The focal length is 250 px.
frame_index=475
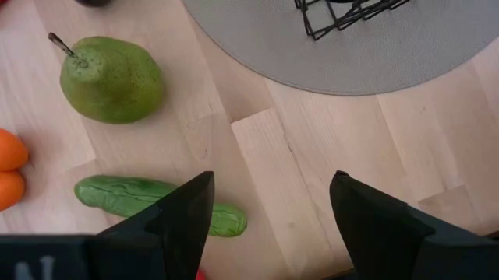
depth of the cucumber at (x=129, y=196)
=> About 8.4 in
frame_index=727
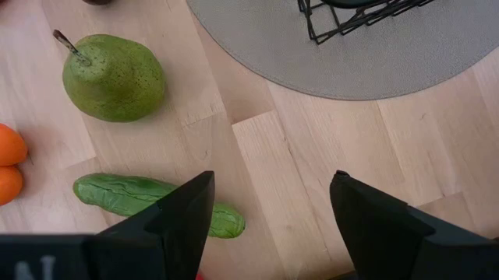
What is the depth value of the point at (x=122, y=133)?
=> About 10.1 in
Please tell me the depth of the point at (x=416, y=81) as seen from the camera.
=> About 9.7 in
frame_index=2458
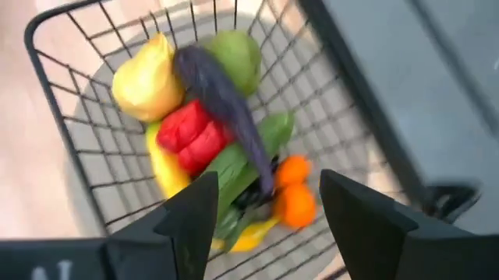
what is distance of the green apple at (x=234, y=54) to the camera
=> About 10.2 in
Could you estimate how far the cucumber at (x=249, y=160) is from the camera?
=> About 8.2 in
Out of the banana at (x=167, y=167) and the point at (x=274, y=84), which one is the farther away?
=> The point at (x=274, y=84)
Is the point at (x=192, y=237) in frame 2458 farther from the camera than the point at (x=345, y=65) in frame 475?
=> No
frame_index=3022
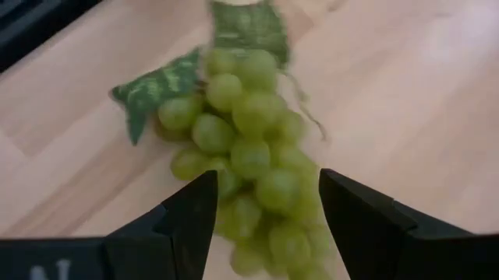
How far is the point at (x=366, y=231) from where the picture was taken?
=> About 3.0 in
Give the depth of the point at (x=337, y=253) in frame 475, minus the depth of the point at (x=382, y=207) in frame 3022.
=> 7.1 in
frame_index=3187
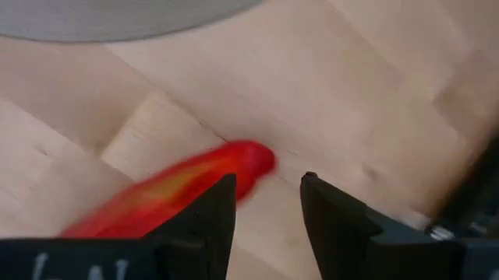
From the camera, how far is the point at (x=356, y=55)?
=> About 6.0 in
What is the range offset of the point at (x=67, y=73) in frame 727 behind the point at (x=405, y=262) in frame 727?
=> About 4.7 in
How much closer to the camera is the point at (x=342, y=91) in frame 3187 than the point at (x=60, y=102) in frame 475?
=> 4.1 in
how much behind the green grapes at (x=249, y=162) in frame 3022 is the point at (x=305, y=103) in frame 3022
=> About 1.7 in
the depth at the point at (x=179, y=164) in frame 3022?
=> About 5.1 in
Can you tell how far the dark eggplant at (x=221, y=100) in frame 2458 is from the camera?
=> About 8.7 in
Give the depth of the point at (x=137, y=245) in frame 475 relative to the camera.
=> About 1.8 in
